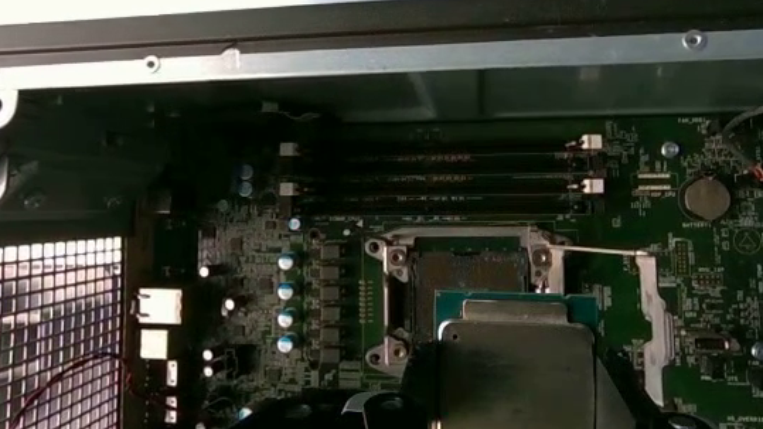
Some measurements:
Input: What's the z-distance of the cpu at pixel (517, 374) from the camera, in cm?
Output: 14.5
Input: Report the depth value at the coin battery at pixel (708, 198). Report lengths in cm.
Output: 25.9
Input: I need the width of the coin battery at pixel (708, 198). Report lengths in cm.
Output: 2.0
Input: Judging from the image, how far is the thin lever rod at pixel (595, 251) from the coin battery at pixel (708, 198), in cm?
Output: 5.7
